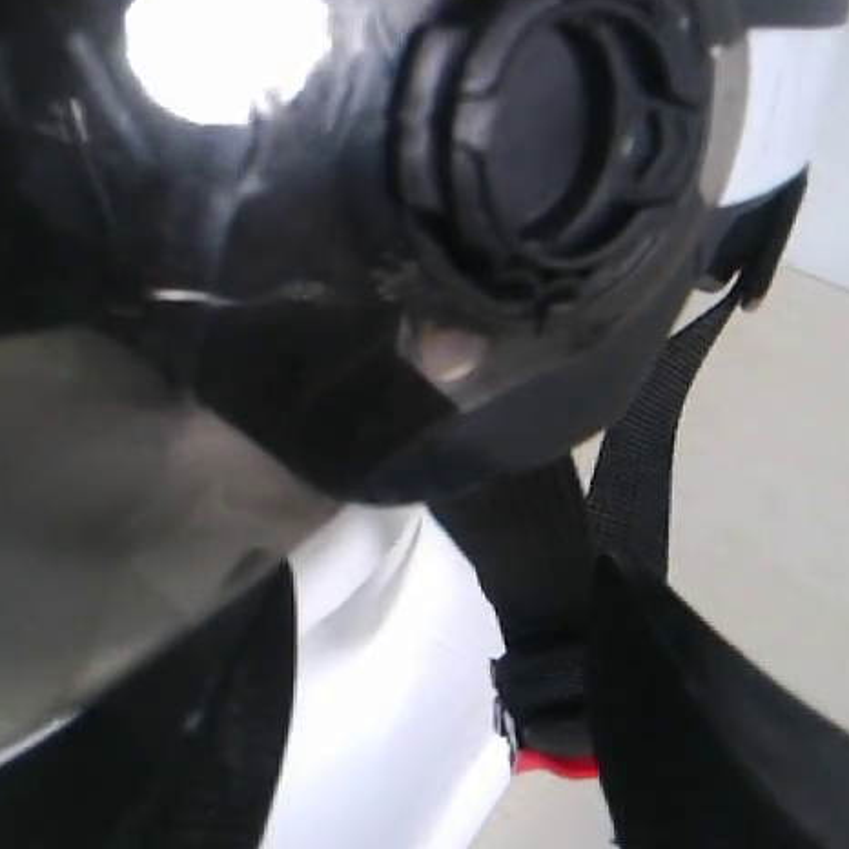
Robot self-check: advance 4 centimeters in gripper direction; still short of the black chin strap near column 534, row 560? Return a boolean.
False

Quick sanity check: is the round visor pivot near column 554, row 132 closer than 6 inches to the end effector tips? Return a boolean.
True

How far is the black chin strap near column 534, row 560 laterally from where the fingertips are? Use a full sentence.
The lateral shift required before the jaws line up with the black chin strap near column 534, row 560 is 0.6 inches right.

